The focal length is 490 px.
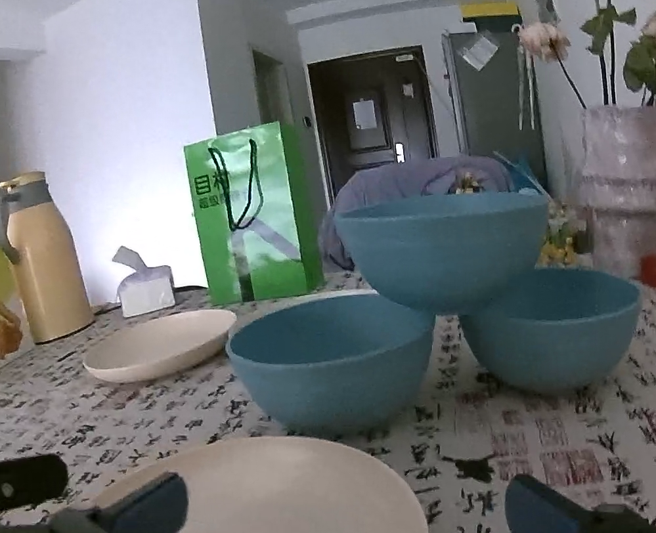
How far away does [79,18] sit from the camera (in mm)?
3071

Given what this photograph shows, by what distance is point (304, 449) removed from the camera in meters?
0.276

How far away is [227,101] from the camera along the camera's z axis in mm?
3261

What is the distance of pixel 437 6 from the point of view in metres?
4.588

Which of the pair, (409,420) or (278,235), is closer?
(409,420)

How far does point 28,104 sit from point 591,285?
424.0 cm

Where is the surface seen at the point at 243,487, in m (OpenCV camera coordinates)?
(-0.055, 0.137, 0.282)

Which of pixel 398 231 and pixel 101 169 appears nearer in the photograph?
pixel 398 231

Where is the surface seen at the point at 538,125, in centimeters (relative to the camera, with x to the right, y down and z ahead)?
(138.3, -100.9, 299.7)

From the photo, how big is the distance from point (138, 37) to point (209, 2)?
54.3 cm

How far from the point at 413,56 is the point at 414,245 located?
515.4 cm

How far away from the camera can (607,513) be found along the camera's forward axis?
0.075 m

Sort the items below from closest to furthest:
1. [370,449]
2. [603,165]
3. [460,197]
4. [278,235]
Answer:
[370,449], [460,197], [603,165], [278,235]

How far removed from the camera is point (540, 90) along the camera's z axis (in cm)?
282.0

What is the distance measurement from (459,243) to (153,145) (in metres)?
3.271

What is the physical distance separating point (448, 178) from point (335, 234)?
0.364m

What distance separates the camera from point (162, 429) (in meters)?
0.388

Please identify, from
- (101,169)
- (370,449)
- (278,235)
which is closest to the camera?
(370,449)

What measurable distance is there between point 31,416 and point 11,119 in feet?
13.293

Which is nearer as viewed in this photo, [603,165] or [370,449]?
[370,449]

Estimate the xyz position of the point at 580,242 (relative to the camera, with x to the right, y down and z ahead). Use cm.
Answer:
(115.5, -15.2, 204.6)

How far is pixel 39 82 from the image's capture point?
3.270 meters

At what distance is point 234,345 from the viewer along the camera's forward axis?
0.349 m
